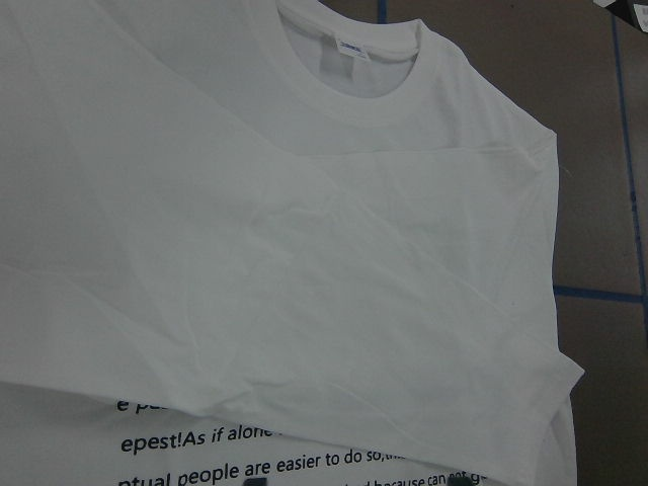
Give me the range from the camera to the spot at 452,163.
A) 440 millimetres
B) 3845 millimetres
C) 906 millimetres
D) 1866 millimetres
A) 440 millimetres

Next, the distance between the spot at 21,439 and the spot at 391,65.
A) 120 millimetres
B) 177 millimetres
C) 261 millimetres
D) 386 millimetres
D) 386 millimetres

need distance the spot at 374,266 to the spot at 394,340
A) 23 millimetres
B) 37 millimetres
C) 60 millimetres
C) 60 millimetres

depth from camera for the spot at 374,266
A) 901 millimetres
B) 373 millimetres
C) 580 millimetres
B) 373 millimetres

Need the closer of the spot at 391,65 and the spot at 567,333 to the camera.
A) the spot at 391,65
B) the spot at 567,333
A) the spot at 391,65

